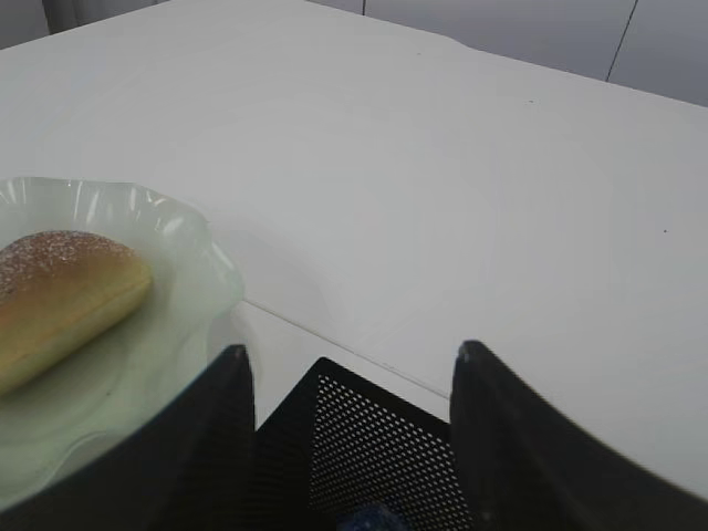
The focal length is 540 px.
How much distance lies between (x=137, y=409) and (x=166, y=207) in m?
0.127

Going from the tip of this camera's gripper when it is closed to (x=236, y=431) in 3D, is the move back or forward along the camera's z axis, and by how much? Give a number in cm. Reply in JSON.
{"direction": "back", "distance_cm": 2.0}

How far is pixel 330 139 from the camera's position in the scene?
537 mm

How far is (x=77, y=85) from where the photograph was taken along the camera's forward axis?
0.589m

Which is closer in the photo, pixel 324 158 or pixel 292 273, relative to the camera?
pixel 292 273

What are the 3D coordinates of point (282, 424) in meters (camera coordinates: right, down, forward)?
(-0.023, 0.057, 0.172)

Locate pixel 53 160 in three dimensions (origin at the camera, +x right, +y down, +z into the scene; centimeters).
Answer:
(-25.9, -7.2, 46.9)

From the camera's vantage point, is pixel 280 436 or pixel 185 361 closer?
pixel 280 436

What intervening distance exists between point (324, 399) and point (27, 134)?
17.78 inches

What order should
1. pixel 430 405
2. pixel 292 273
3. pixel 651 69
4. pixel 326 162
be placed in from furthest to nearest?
pixel 651 69 > pixel 326 162 > pixel 292 273 > pixel 430 405

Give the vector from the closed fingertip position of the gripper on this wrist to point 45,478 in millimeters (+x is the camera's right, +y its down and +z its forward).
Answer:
(-113, 60, 79)

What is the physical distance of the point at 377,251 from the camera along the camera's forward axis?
1.329 feet

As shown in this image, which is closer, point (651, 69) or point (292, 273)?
point (292, 273)

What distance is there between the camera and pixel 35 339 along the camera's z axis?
0.263 metres

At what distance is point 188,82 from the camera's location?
61.8 cm

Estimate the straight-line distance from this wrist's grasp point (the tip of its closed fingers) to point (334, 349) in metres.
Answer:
0.211

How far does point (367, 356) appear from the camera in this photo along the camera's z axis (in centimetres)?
32.6

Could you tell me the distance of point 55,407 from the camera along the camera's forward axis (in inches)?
11.01

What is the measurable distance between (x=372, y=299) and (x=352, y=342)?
41 mm

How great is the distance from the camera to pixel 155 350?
31.0 cm

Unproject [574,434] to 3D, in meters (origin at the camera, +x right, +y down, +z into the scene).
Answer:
(0.032, 0.028, 0.081)

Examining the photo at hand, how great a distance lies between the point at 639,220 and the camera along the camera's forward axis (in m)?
0.463

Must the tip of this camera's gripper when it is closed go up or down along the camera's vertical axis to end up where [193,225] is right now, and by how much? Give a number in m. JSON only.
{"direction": "up", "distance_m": 0.038}

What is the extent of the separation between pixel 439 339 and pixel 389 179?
0.618ft

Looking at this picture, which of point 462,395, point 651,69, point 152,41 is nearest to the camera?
point 462,395

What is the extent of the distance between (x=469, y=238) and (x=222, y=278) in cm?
20.8

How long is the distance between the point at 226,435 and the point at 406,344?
0.248 m
